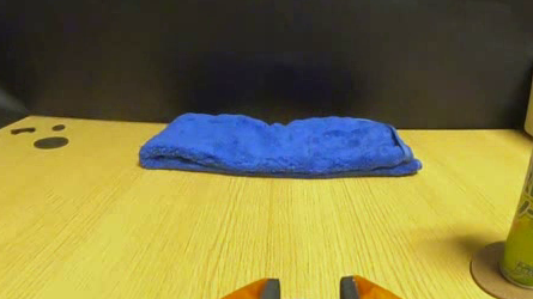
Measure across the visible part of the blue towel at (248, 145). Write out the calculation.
Actual span ≈ 33.6 cm
Edge pixels: (146, 143), (410, 149)
Span in the image = √((410 − 146)² + (149 − 143)²) = 264 px
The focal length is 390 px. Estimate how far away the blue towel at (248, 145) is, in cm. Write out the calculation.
Depth = focal length × actual span ÷ span in the image = 390 × 33.6 ÷ 264 = 49.6 cm
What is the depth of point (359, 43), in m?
0.591
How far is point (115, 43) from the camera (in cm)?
54.1
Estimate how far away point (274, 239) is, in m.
0.301
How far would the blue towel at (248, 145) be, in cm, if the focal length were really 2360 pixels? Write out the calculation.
Depth = focal length × actual span ÷ span in the image = 2360 × 33.6 ÷ 264 = 300.4 cm
